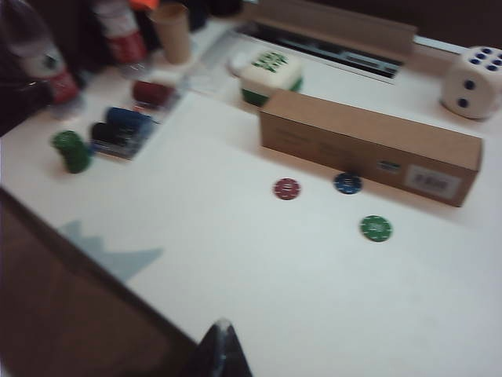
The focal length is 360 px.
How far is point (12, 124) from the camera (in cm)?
22.3
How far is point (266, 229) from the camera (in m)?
0.468
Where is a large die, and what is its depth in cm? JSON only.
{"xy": [473, 80], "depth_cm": 53.3}
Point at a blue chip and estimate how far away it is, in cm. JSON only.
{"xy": [347, 184], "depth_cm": 50.4}
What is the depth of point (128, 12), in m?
0.636
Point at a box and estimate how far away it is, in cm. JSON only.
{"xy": [429, 161], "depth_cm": 44.0}
